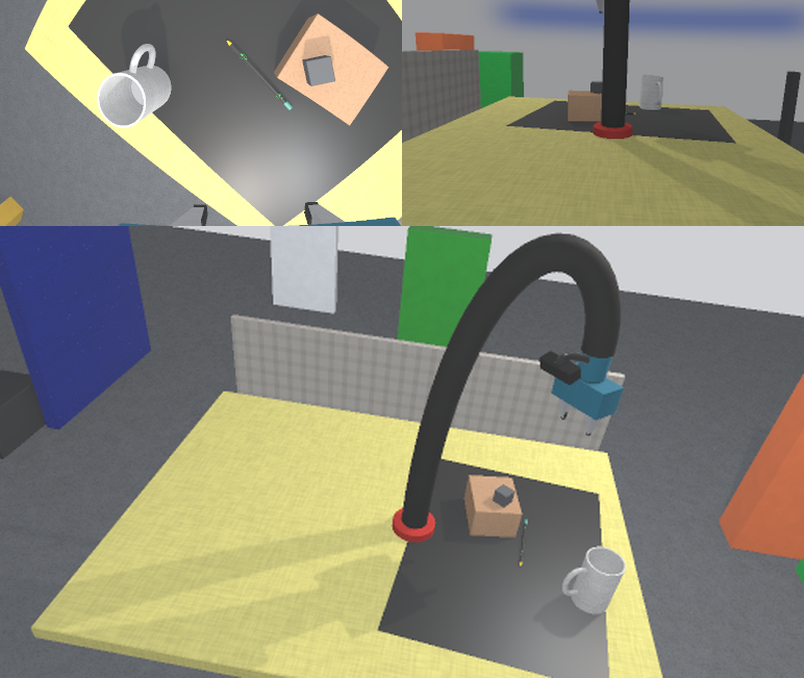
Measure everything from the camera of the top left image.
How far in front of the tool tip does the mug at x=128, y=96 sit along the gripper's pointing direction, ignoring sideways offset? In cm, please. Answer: about 27.3 cm
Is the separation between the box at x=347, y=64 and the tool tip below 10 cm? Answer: nope
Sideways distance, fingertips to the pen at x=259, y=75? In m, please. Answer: right: 0.012 m
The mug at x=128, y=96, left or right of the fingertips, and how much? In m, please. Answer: left: 0.191 m
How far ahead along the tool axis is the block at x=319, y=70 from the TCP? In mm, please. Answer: about 187 mm
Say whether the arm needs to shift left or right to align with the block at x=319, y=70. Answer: right
